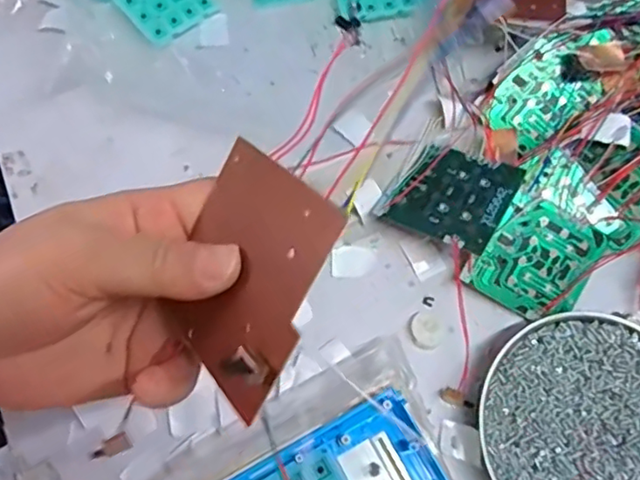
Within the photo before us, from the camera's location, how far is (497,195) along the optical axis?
0.371 meters

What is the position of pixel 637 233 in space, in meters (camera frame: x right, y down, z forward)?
(0.203, -0.004, 0.376)

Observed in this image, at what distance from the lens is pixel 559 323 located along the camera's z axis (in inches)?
13.92

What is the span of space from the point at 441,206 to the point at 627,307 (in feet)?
0.452

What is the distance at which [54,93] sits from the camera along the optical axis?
15.56 inches

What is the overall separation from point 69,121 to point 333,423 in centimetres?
26.2

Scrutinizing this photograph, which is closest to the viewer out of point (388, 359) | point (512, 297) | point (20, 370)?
point (20, 370)

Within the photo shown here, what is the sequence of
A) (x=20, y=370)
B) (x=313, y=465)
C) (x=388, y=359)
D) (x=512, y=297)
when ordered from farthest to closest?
(x=512, y=297) → (x=388, y=359) → (x=313, y=465) → (x=20, y=370)

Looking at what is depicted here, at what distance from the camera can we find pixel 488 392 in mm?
338

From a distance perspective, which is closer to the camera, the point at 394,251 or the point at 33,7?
the point at 394,251

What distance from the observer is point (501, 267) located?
372 millimetres

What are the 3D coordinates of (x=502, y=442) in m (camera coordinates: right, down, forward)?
(0.103, 0.115, 0.333)

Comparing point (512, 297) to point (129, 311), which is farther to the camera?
point (512, 297)

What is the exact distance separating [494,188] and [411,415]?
6.03 inches

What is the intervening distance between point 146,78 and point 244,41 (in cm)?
7.8

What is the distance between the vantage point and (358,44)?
43.0 cm

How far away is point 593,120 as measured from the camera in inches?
15.06

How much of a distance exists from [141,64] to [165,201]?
22.1 centimetres

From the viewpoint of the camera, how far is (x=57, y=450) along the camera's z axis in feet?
1.088

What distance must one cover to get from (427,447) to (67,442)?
7.91 inches

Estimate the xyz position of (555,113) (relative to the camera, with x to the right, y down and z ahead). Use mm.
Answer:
(162, -88, 405)

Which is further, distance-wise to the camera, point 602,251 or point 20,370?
point 602,251

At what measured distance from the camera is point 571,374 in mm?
347
